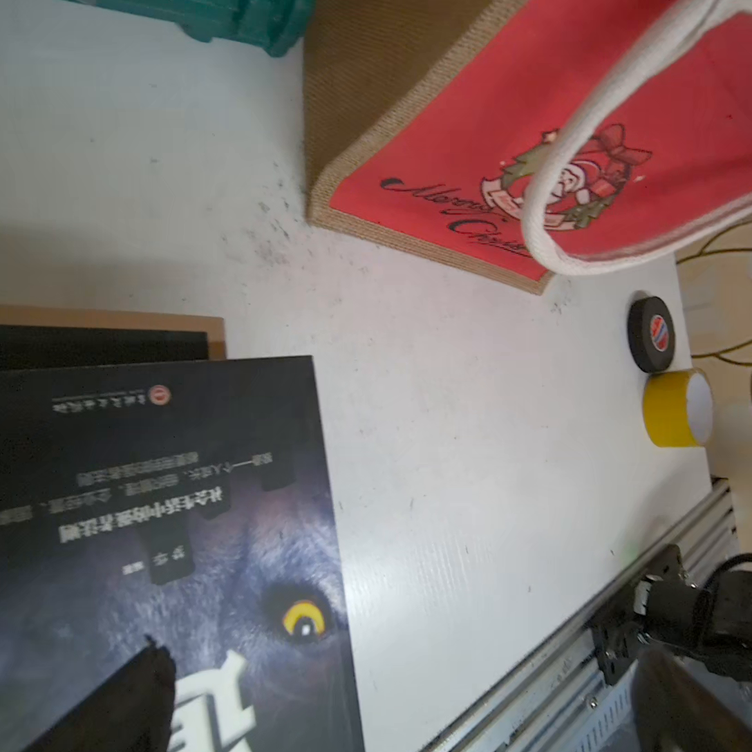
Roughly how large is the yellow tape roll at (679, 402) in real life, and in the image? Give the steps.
Actual span ≈ 8.4 cm
Edges: (676, 371), (679, 446)
Apparent span = √((679 − 676)² + (446 − 371)²) = 75 px
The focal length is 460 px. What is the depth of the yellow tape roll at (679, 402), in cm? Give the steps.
Depth = focal length × actual span / apparent span = 460 × 8.4 / 75 = 51.5 cm
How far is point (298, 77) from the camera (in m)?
0.314
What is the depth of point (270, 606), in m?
0.175
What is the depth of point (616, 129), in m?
0.245
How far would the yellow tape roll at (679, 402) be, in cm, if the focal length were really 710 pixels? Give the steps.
Depth = focal length × actual span / apparent span = 710 × 8.4 / 75 = 79.5 cm
